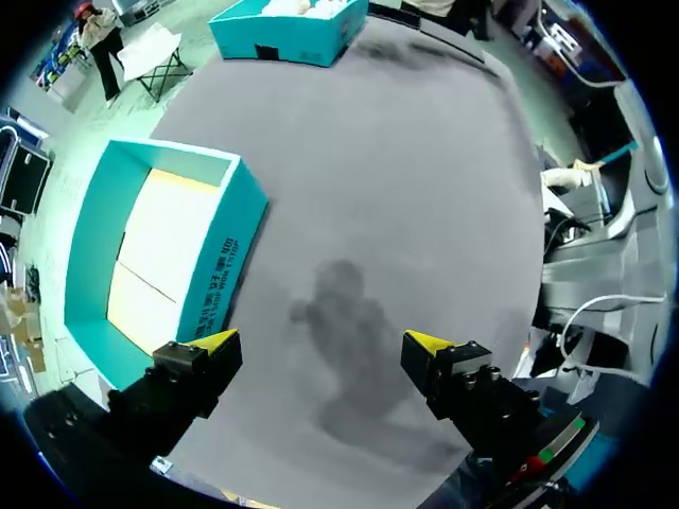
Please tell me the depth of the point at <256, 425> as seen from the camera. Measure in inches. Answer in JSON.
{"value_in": 11.8}
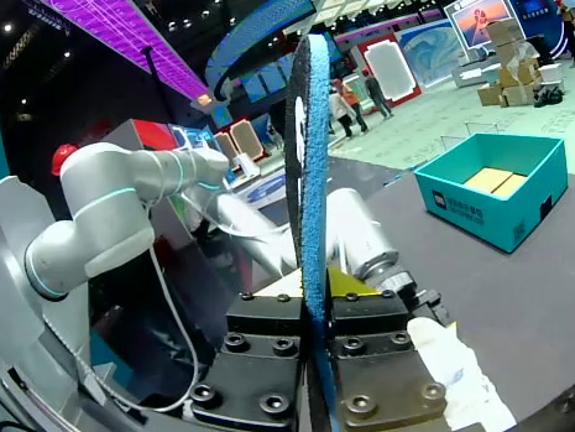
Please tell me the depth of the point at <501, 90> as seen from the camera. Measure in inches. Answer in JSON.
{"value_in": 111.4}
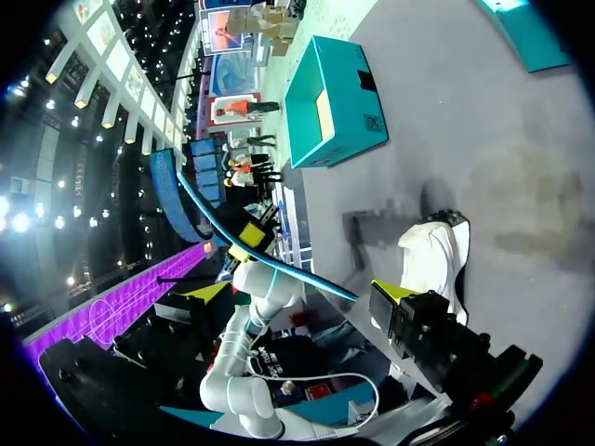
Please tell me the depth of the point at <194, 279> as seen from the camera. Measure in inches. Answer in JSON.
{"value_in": 262.8}
